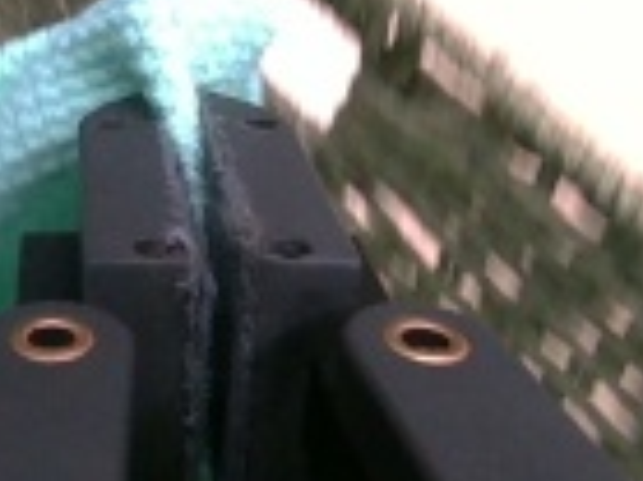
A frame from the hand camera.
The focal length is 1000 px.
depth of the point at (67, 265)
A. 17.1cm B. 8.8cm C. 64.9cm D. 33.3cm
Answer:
B
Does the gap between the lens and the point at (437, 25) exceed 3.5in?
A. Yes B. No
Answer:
A
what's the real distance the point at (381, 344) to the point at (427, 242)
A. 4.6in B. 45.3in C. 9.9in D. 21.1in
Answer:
A
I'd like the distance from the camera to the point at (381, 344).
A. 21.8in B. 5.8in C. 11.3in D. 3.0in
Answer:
D
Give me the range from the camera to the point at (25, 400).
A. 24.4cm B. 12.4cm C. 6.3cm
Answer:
C
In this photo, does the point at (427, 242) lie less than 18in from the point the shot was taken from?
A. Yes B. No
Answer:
A
